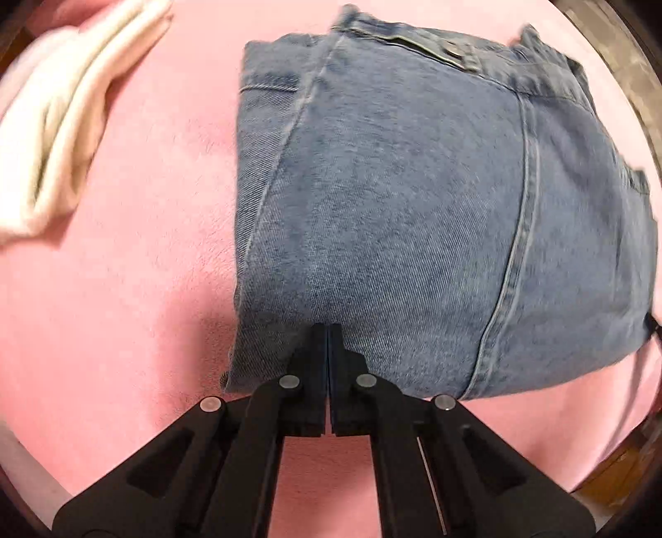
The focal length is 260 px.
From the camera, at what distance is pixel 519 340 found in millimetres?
149

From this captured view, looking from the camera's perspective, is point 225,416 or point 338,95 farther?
point 338,95

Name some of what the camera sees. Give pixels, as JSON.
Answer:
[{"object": "pink blanket", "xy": [123, 289]}, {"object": "folded white garment", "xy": [62, 123]}]

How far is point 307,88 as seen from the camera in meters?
0.15

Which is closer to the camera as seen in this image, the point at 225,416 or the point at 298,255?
the point at 225,416

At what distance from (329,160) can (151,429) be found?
22.8 cm

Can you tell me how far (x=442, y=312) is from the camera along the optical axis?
5.67 inches

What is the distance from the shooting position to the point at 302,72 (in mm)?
147

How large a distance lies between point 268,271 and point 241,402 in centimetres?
7.7

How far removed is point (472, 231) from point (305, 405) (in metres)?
0.15

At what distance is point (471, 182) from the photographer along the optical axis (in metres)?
0.15

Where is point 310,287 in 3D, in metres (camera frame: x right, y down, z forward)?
(-0.009, 0.011, 0.137)

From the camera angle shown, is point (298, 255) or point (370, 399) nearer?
point (370, 399)

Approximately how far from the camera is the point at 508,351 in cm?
14.9

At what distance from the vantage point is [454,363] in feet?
0.48

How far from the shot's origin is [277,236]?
138 millimetres

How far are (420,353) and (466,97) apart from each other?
209 mm

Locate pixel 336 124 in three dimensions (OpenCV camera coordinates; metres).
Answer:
(0.007, -0.092, 0.146)
